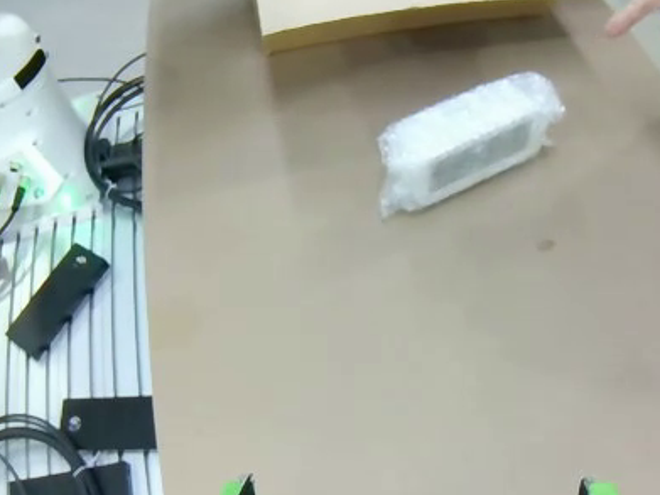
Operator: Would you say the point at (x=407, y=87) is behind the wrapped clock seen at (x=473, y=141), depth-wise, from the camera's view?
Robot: yes
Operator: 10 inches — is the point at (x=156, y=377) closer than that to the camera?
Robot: no
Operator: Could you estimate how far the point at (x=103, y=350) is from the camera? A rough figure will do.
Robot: 27 inches
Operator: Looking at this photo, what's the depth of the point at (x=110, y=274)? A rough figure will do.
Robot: 29 inches
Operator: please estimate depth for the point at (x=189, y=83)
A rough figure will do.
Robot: 27 inches
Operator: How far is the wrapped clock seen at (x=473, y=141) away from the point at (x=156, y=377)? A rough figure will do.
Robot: 13 inches
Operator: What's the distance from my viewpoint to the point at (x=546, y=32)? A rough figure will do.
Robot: 27 inches
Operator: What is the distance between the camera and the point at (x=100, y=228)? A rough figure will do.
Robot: 30 inches
